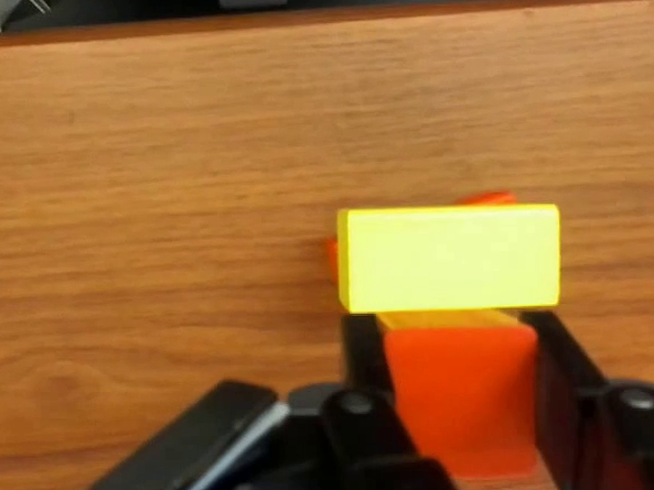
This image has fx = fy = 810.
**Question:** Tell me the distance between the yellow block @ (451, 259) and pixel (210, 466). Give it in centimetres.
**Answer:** Roughly 9 centimetres

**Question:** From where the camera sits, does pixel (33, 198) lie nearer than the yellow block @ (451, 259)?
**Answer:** No

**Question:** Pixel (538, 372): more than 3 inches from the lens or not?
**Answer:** Yes

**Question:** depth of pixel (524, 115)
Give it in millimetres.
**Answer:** Roughly 290 millimetres

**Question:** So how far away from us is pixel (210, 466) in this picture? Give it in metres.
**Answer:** Roughly 0.11 metres

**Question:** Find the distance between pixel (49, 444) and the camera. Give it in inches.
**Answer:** Roughly 11 inches

